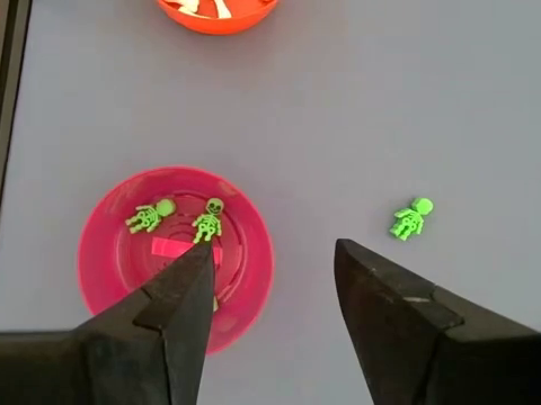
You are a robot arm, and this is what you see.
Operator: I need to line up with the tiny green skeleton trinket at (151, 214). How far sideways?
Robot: 6.9 cm left
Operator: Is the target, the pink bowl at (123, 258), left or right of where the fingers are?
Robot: left
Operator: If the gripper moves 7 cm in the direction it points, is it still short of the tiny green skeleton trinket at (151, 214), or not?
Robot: yes
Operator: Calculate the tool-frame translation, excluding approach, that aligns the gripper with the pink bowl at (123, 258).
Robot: 9.1 cm left / 7.2 cm down
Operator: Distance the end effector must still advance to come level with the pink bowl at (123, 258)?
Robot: 13.0 cm
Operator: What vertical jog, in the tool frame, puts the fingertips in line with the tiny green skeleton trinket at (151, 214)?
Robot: 4.0 cm down
